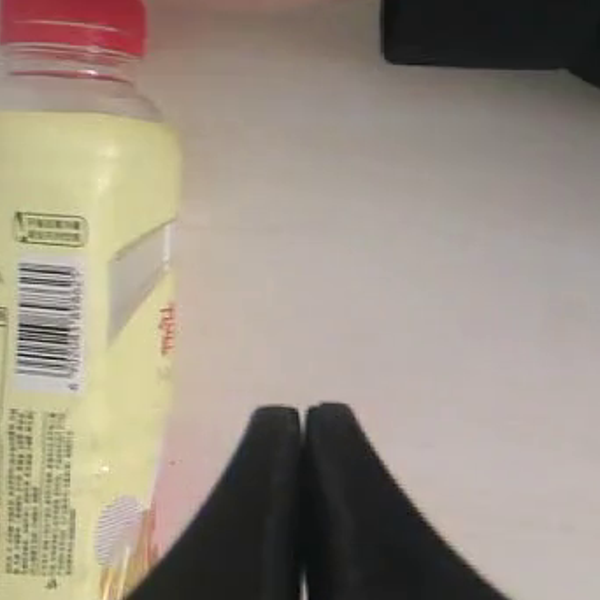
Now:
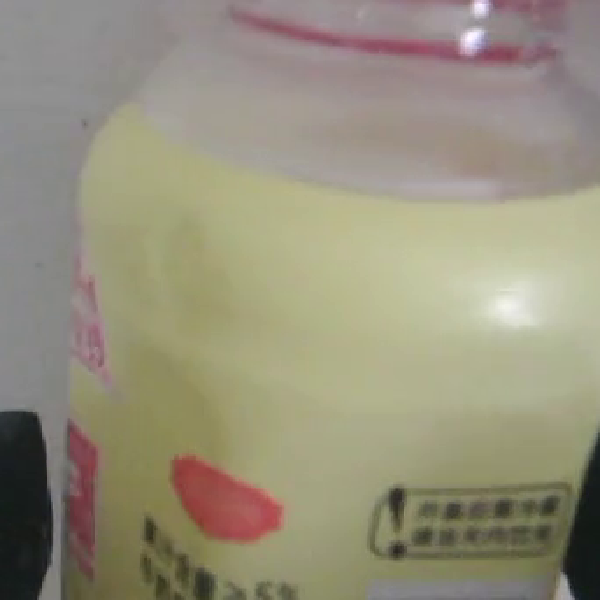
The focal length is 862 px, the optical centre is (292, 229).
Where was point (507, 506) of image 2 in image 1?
[60, 223]
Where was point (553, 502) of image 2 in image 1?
[77, 223]
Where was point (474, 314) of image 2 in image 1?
[32, 150]
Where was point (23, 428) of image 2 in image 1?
on the gripper
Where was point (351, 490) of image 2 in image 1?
[5, 222]
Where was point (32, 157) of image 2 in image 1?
out of view
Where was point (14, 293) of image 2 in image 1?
out of view
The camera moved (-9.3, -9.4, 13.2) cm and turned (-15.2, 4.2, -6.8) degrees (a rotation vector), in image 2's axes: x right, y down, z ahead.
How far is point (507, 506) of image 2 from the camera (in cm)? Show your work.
Same point in image 1: (60, 223)
Lens distortion: small
Without the rotation = (60, 223) rotated by (15.2, -4.2, 6.8) degrees = (-4, -48)
Disparity in y = -48 − 506 = -554 px
Pixels from centre = -48 − 229 = -277 px
Depth = (focal length × move down − pixels from centre × move ahead) / disparity = (862 × (-9.4) − (-277) × 13.2) / (-554) = (-8102.8 − (-3656.4)) / (-554) = -4446.4 / (-554) = 8.0 cm
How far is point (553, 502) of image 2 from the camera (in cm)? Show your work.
Same point in image 1: (77, 223)
Lens distortion: small
Without the rotation = (77, 223) rotated by (15.2, -4.2, 6.8) degrees = (14, -46)
Disparity in y = -46 − 502 = -548 px
Pixels from centre = -46 − 229 = -275 px
Depth = (focal length × move down − pixels from centre × move ahead) / disparity = (862 × (-9.4) − (-275) × 13.2) / (-548) = (-8102.8 − (-3630)) / (-548) = -4472.8 / (-548) = 8.2 cm
